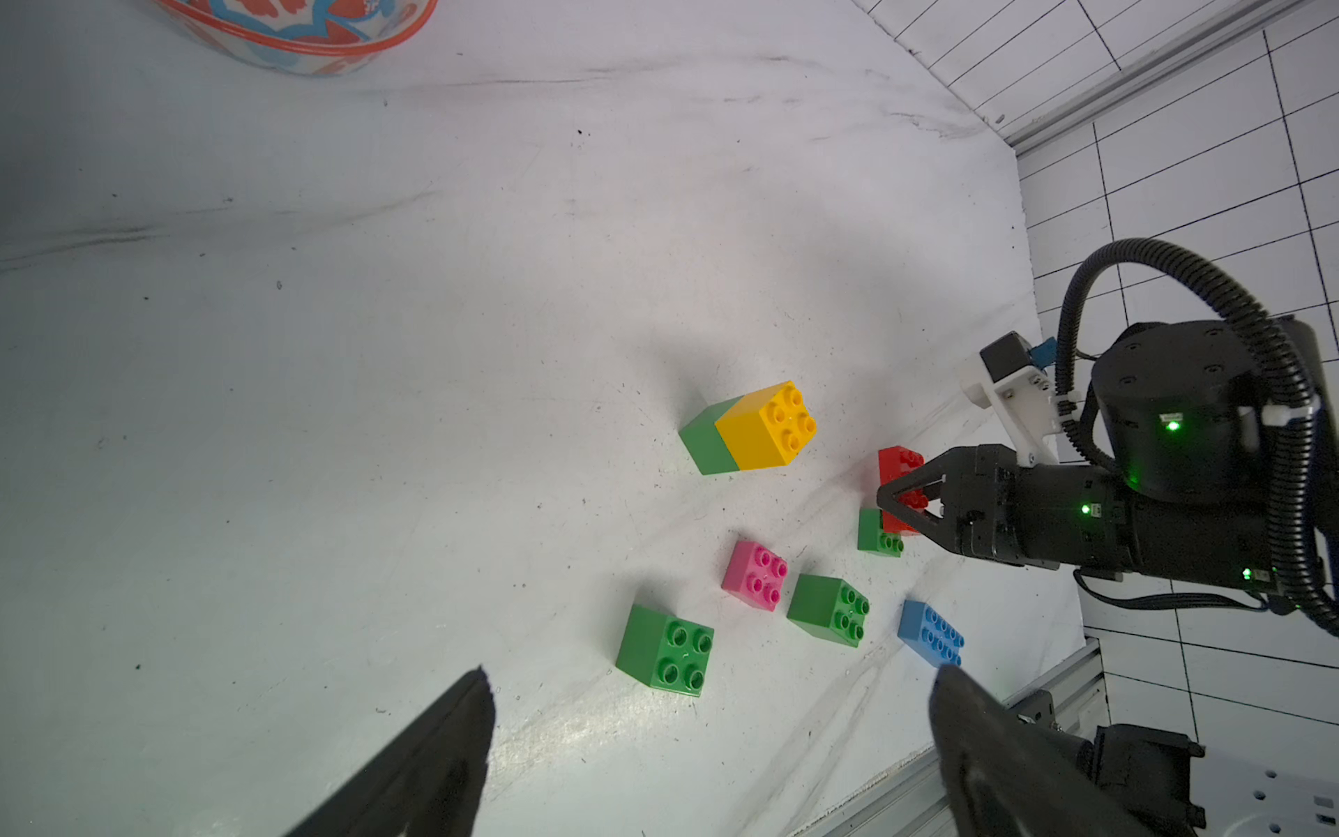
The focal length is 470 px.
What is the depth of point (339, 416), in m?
0.199
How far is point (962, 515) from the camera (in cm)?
30.1
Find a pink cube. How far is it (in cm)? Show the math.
Location: (755, 577)
Opposite edges: (728, 565), (782, 584)
Apparent span = sqrt((782 - 728)^2 + (584 - 565)^2) = 57 px
Physical span: about 3.6 cm
Depth = focal length * physical span / apparent span = 470 * 3.6 / 57 = 29.7 cm
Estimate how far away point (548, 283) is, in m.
0.263
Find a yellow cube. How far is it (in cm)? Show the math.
Location: (764, 428)
Opposite edges: (727, 448), (807, 410)
Apparent span = sqrt((807 - 727)^2 + (448 - 410)^2) = 89 px
Physical span: about 4.7 cm
Depth = focal length * physical span / apparent span = 470 * 4.7 / 89 = 24.8 cm
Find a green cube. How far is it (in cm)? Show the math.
Location: (667, 646)
Opposite edges: (623, 639), (706, 665)
Apparent span = sqrt((706 - 623)^2 + (665 - 639)^2) = 87 px
Physical span: about 4.6 cm
Depth = focal length * physical span / apparent span = 470 * 4.6 / 87 = 24.9 cm
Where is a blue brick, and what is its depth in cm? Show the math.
Location: (927, 632)
Opposite edges: (902, 611), (961, 661)
Apparent span = sqrt((961 - 902)^2 + (661 - 611)^2) = 77 px
Physical span: about 6.3 cm
Depth = focal length * physical span / apparent span = 470 * 6.3 / 77 = 38.5 cm
